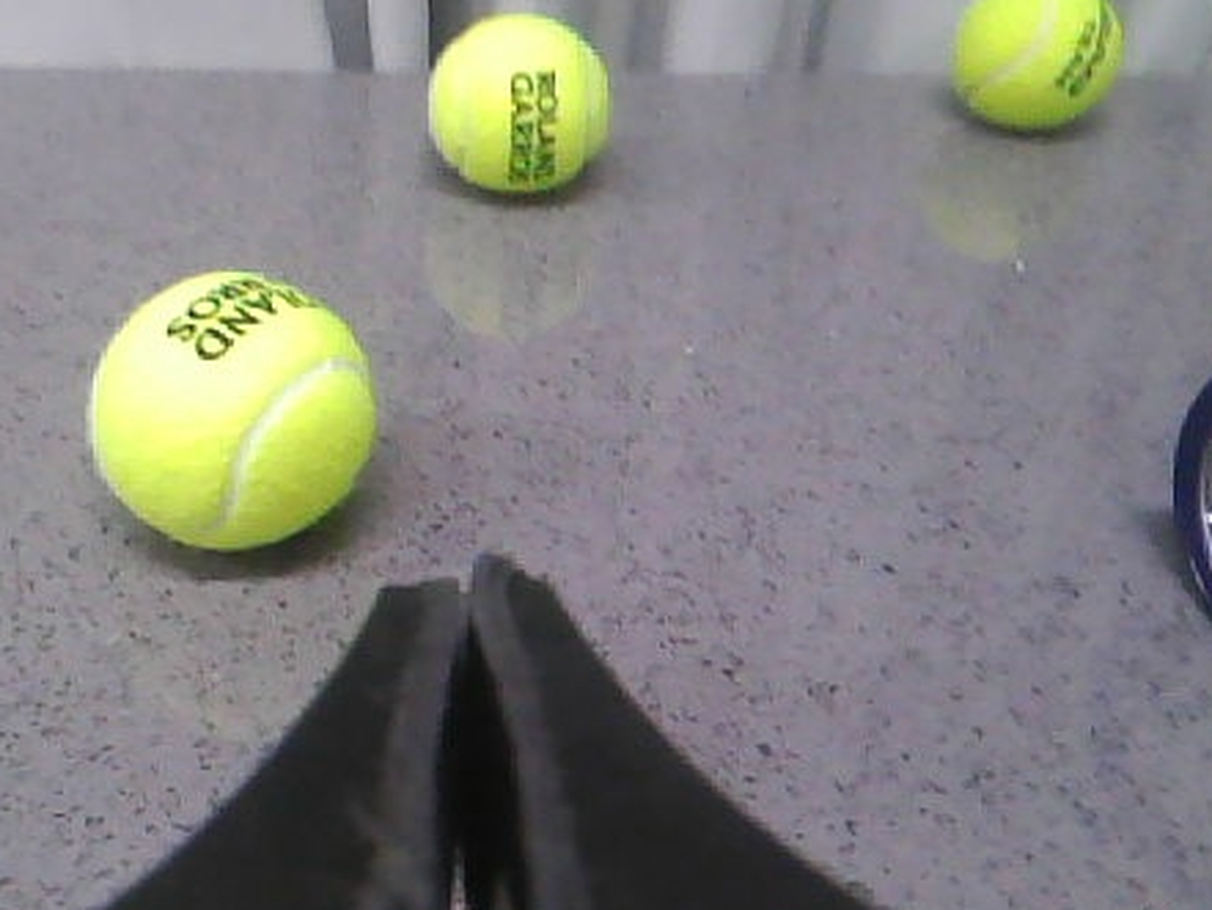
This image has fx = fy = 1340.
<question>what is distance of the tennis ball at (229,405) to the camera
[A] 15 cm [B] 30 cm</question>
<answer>B</answer>
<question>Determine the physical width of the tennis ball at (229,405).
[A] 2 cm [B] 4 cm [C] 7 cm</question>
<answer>C</answer>
